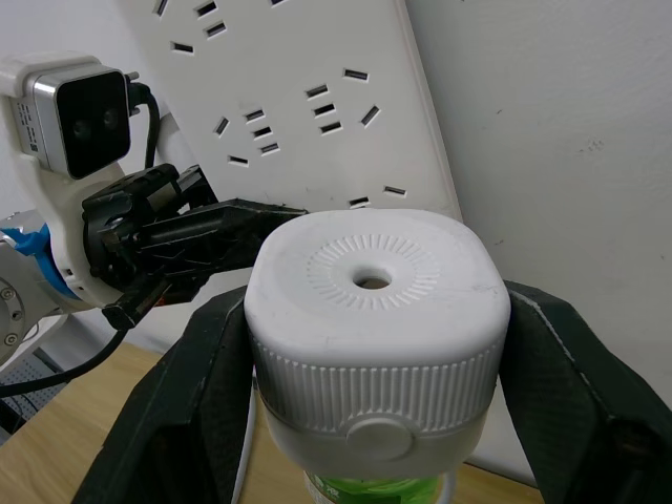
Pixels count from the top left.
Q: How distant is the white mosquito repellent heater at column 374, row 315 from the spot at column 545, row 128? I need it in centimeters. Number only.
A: 13.6
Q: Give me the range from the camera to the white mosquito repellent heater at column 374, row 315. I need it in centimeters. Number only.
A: 7.8
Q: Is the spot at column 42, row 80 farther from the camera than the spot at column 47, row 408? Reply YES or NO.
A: NO
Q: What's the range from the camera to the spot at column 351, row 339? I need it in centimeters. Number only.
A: 7.2
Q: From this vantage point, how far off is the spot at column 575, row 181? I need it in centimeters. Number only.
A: 17.6
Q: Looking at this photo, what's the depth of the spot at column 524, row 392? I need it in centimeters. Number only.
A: 8.1
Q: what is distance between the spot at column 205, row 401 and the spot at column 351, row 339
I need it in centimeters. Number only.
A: 2.6
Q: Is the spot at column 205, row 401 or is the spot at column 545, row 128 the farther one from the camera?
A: spot at column 545, row 128
